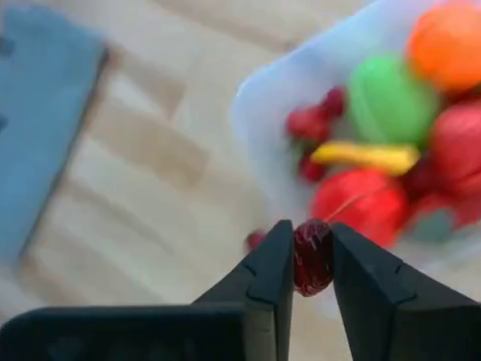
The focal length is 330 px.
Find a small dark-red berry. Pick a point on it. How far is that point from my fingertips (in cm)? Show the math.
Where the fingertips would meet: pixel (319, 235), depth ~ 10.9 cm
Small dark-red berry: pixel (312, 257), depth ~ 9.8 cm
Ahead = object depth - fingertip depth = 9.8 - 10.9 = -1.1 cm
Right of the fingertips ~ -0.3 cm
Down from the fingertips ~ 0.5 cm
Total distance = sqrt(ahead**2 + right**2 + down**2) = sqrt((-1.1)**2 + (-0.3)**2 + 0.5**2) = 1.2 cm
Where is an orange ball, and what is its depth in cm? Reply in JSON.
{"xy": [457, 42], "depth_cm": 17.6}
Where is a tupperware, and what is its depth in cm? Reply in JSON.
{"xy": [271, 100], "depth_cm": 26.2}
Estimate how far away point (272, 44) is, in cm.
26.3
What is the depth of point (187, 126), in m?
0.280
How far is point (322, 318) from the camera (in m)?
0.245
